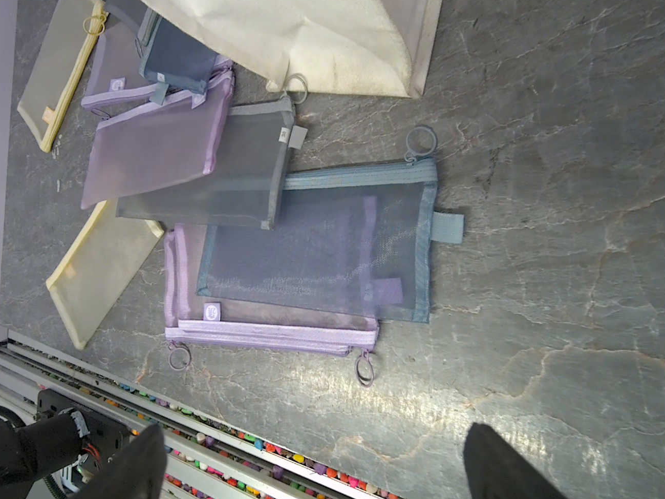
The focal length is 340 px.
[request] Would the bag at 235,196 remain out ahead of the end effector after it moves 20 centimeters forward? Return JSON.
[reply] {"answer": true}
[request] What direction, left or right, puts the gripper in line with the bag at 235,196? Return JSON.
[reply] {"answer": "left"}
